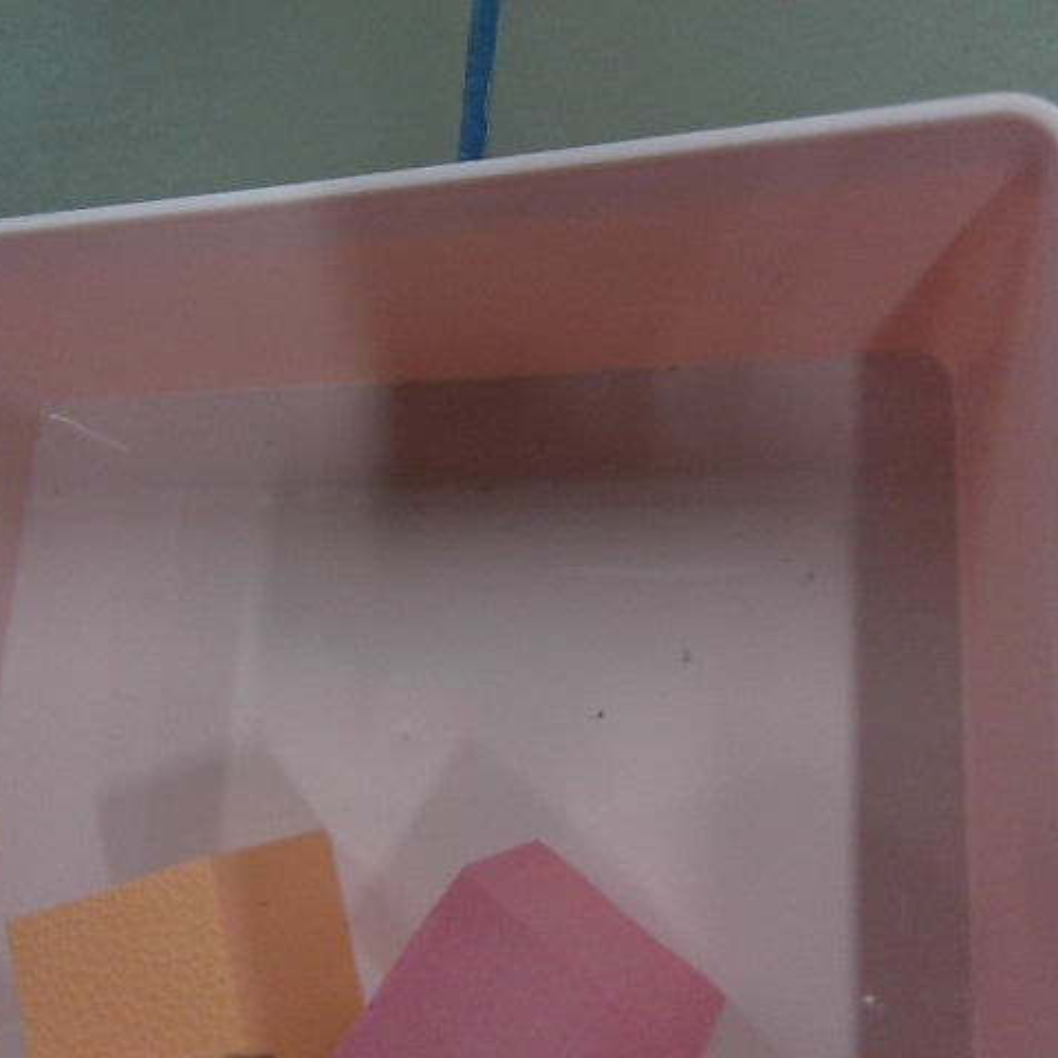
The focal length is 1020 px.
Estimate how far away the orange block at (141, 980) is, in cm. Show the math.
Real span ≈ 8.3 cm
Edges: (21, 1004), (348, 939)
Apparent span = √((348 − 21)² + (1004 − 939)²) = 333 px
Depth = focal length × real span ÷ apparent span = 1020 × 8.3 ÷ 333 = 25.4 cm
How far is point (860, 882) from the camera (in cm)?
25.7
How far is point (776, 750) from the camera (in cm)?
27.0
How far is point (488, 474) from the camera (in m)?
0.310
